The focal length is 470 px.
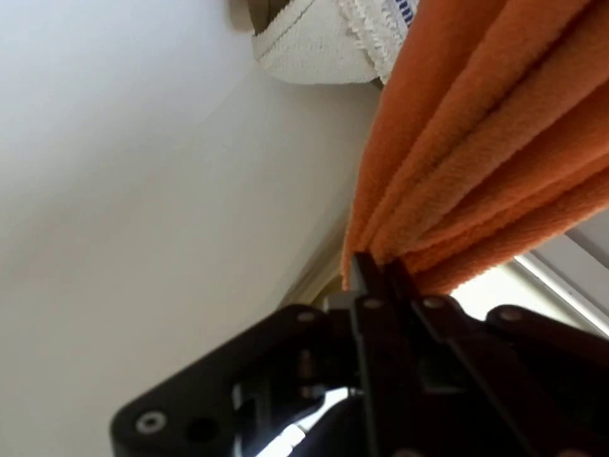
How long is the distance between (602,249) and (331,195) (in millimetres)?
993

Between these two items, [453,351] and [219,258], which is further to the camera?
[219,258]

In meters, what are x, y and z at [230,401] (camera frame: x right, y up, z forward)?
(-0.015, -0.034, 0.091)

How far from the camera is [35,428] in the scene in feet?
4.369

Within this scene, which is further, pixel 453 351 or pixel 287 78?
pixel 287 78

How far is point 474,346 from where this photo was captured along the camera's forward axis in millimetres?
101

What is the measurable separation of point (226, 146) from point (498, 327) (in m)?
1.552

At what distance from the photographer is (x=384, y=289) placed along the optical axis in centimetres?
13.9

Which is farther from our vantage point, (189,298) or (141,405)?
(189,298)

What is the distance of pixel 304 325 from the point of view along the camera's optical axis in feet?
0.377

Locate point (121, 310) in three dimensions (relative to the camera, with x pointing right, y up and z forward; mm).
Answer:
(-569, -254, 1424)

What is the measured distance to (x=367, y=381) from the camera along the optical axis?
9.0 cm

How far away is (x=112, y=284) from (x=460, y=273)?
143.1cm

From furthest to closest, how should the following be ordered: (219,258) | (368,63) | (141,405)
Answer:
(219,258) → (368,63) → (141,405)

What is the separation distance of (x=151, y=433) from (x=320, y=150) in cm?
163.4

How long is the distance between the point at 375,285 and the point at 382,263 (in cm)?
1.9

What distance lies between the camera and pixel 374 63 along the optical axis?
1305 mm

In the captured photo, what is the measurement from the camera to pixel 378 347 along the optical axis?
0.100 meters

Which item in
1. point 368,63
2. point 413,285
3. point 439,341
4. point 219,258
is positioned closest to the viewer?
point 439,341

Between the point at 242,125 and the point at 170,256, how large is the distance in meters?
0.523

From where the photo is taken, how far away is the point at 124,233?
1.467 meters

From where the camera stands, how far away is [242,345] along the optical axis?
0.348ft

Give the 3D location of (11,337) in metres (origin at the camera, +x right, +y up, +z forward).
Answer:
(-0.867, -0.324, 1.342)
